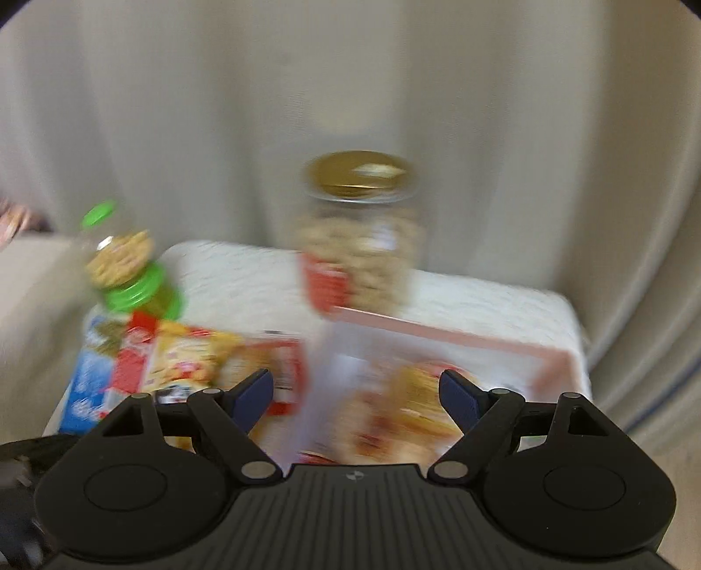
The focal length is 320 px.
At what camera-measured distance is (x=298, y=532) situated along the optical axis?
0.128 feet

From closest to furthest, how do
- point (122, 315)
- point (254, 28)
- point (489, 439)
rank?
point (489, 439) < point (254, 28) < point (122, 315)

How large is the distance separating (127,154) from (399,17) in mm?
358

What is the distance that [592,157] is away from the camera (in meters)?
0.239

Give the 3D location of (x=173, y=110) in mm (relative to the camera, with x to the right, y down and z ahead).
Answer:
(-197, -205, 291)

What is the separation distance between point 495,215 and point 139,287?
36.5cm

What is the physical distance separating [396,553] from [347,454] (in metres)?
0.184

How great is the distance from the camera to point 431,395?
0.648 ft

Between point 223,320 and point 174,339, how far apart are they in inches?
2.66

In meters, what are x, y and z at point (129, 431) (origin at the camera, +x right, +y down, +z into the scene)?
(-0.056, 0.035, 0.064)

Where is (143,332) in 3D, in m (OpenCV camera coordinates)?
(-0.196, 0.037, 0.268)

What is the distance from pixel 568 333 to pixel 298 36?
0.392m

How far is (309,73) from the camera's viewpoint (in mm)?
249

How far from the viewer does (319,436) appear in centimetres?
22.4

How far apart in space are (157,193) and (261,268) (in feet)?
0.590

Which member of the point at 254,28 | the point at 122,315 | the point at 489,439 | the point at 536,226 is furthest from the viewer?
the point at 536,226

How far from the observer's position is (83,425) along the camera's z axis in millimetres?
188

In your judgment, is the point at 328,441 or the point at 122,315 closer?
the point at 328,441

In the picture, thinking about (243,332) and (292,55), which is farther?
(243,332)

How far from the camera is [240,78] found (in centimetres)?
27.0

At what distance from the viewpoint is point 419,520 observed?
0.137ft

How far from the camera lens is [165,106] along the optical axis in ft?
0.934

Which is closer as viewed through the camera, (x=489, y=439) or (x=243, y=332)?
(x=489, y=439)
